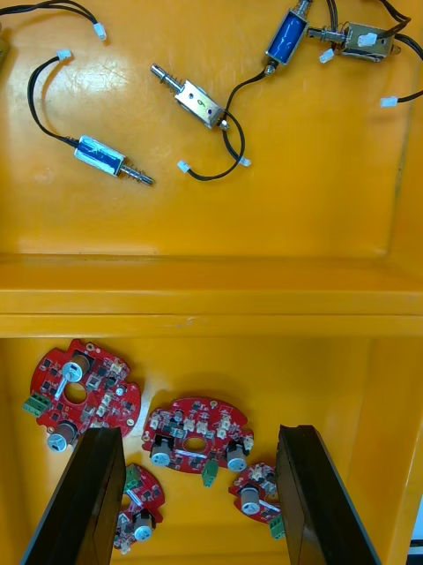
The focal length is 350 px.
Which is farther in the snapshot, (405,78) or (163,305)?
(405,78)

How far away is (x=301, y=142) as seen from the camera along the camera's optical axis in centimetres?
24.1

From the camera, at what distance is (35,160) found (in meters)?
0.235

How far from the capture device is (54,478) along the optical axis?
30.9 cm

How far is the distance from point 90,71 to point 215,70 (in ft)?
0.266

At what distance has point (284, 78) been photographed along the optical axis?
22.8 centimetres

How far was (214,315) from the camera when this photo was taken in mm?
204

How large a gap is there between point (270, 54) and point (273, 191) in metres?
0.085

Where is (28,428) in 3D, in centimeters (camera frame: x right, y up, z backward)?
(-14.9, -13.2, -29.2)

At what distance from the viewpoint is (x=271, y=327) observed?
0.683 ft

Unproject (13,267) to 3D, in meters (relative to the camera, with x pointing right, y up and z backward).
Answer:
(-0.126, 0.005, -0.229)

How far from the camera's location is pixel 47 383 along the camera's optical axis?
275 mm

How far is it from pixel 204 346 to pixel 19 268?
5.74 inches

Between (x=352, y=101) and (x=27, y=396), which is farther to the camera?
(x=27, y=396)

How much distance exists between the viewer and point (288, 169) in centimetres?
24.6

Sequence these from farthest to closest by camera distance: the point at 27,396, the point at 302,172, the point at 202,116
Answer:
1. the point at 27,396
2. the point at 302,172
3. the point at 202,116

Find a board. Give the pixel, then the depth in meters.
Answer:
(196, 434), 0.292 meters
